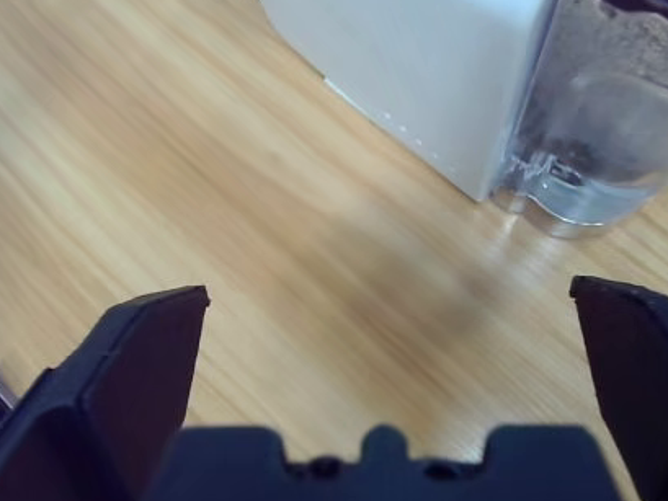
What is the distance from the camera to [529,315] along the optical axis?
10.27 inches

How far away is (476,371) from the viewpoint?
0.258 meters

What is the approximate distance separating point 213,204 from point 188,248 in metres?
0.031

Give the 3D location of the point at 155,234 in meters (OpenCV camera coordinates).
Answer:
(-0.110, -0.009, 0.319)

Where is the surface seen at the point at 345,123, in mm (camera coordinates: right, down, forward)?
(8, -78, 314)

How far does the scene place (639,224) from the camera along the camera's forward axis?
262mm

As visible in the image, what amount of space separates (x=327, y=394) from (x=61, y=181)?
224 millimetres

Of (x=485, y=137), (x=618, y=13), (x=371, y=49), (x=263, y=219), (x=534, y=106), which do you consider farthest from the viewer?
(x=263, y=219)

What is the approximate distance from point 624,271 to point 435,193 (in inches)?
4.56

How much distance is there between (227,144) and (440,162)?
0.446 ft

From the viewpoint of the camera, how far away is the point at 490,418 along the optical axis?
25.0 cm

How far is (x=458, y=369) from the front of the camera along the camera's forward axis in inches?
10.24

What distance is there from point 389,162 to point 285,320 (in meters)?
0.115

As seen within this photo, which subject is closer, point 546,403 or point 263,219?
point 546,403

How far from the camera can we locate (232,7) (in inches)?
13.87

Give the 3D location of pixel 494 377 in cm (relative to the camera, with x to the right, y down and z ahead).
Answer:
(8.8, 7.0, 25.5)

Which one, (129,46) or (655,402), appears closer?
(655,402)

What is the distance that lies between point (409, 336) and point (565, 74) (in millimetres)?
158

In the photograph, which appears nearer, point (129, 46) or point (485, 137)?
point (485, 137)

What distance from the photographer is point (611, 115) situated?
15.6 centimetres

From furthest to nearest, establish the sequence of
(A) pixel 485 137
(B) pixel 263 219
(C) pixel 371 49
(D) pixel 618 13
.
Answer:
(B) pixel 263 219
(C) pixel 371 49
(A) pixel 485 137
(D) pixel 618 13

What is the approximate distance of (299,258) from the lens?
0.971ft

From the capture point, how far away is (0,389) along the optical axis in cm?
31.1
